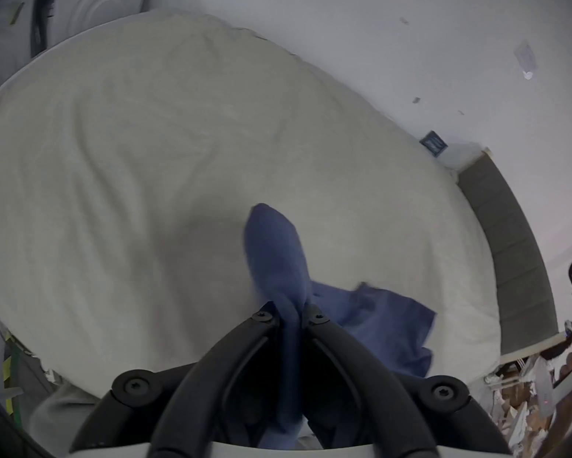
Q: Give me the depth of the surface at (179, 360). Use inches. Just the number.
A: 6.6
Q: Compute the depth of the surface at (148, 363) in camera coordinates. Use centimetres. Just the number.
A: 15.2
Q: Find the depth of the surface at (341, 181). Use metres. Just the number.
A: 0.407
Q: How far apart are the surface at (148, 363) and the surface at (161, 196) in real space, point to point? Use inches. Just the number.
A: 7.5
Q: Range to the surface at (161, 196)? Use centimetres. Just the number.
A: 23.0
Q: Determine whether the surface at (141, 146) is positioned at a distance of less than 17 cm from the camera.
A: No
